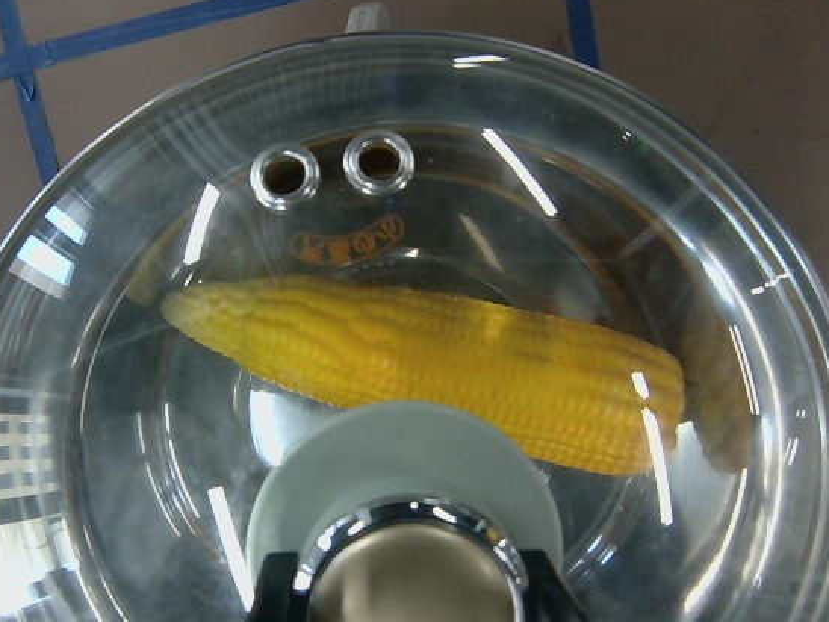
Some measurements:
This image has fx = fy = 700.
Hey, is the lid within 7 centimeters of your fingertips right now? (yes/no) No
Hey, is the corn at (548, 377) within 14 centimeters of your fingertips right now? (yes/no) Yes
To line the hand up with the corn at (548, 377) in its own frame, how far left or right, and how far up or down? Right: 5.1 centimeters and up: 3.8 centimeters
